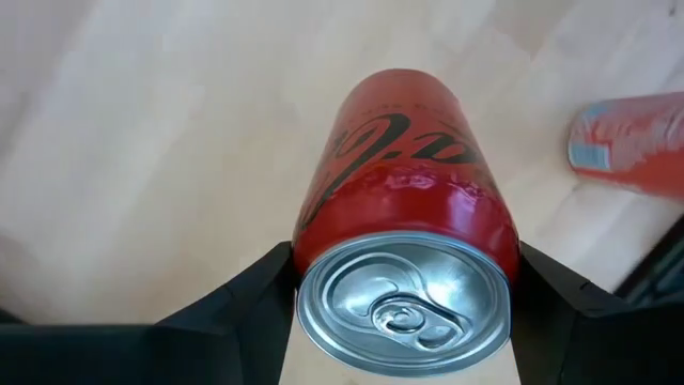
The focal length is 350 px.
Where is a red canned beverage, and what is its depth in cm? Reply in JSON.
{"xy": [625, 144], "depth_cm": 22.6}
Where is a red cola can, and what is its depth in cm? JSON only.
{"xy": [407, 257], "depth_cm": 7.8}
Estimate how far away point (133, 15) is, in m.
0.24
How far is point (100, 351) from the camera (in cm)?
3.5
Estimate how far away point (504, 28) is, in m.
0.25
